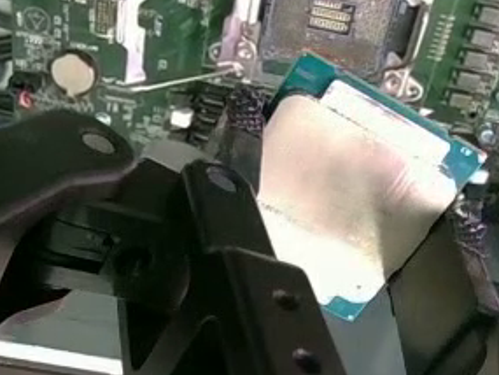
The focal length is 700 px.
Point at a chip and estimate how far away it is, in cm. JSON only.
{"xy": [333, 7], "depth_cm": 30.9}
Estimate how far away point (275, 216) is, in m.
0.149
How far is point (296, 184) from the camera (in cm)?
14.5
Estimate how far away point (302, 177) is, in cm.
14.4
